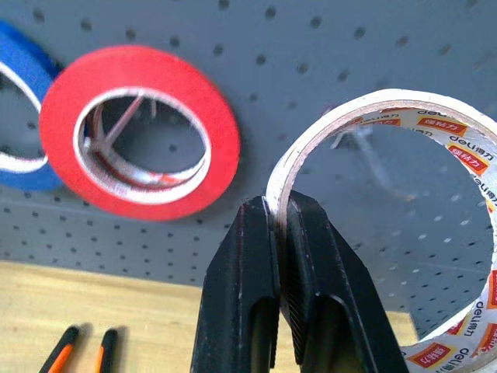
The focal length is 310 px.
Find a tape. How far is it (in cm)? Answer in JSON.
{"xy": [106, 74], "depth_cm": 17.0}
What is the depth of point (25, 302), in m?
0.303
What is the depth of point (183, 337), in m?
0.299
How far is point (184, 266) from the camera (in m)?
0.339
